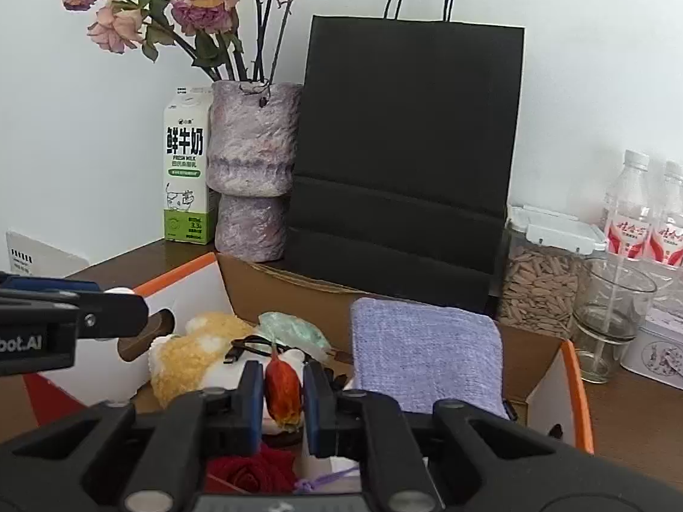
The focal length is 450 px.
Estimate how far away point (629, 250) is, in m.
0.40
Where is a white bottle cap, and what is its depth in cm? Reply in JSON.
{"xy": [637, 158], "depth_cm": 38.7}
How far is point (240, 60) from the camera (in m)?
0.52
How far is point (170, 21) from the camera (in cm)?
57.3
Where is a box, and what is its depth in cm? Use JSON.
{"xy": [189, 202], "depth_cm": 65.4}
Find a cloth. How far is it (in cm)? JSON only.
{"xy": [419, 354], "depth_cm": 23.0}
